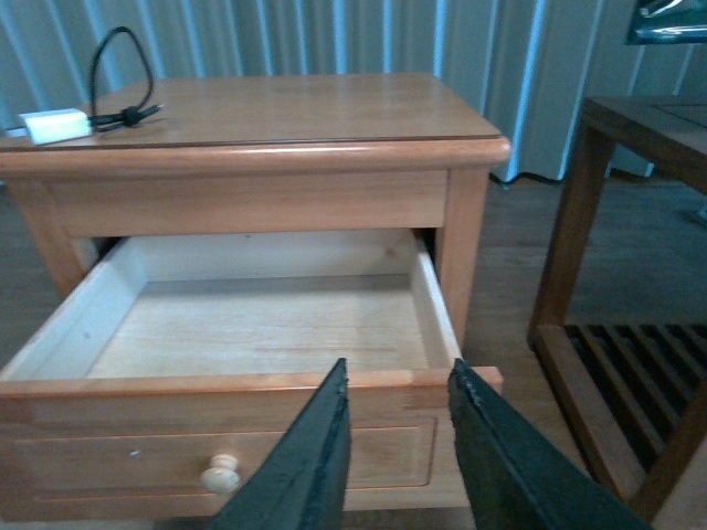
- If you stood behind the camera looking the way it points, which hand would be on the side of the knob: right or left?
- left
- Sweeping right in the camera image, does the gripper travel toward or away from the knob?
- away from
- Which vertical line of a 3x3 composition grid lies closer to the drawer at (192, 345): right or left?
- left
